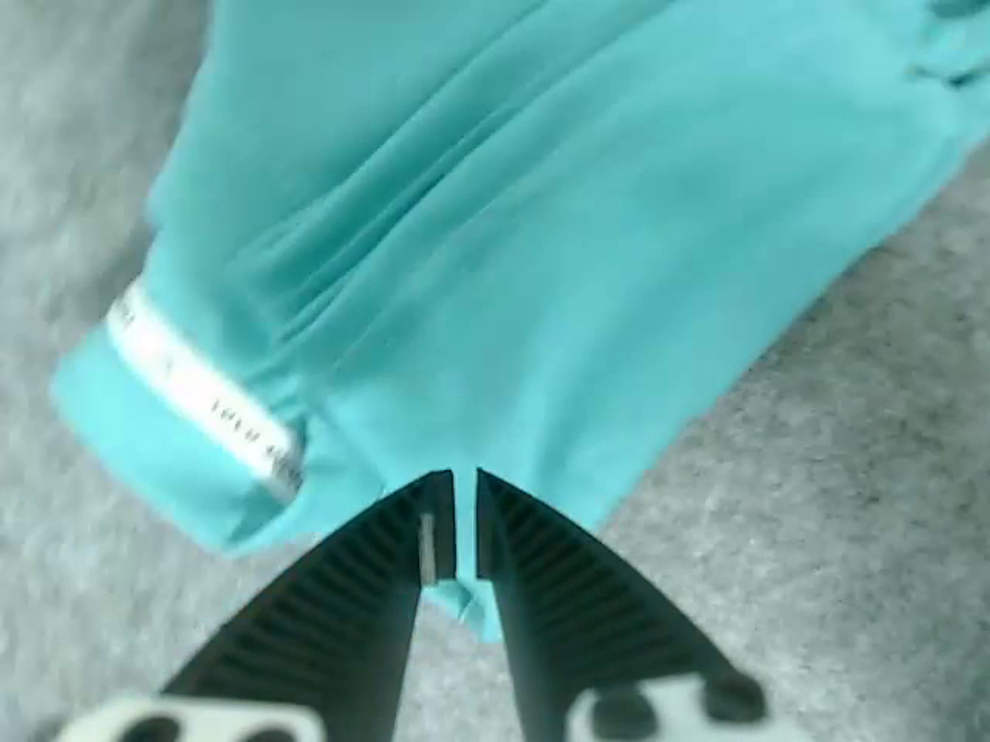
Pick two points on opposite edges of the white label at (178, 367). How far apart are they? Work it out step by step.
Physical size ≈ 5.0 cm
Endpoints: (113, 303), (299, 485)
Size in the image = √((299 − 113)² + (485 − 303)²) = 260 px
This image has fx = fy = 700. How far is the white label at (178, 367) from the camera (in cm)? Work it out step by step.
Distance from the camera = focal length × physical size ÷ size in the image = 700 × 5.0 ÷ 260 = 13.5 cm
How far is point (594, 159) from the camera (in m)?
0.137
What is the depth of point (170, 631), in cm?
19.2
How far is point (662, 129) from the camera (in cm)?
14.1
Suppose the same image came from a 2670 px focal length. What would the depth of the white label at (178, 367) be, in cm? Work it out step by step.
Distance from the camera = focal length × physical size ÷ size in the image = 2670 × 5.0 ÷ 260 = 51.3 cm
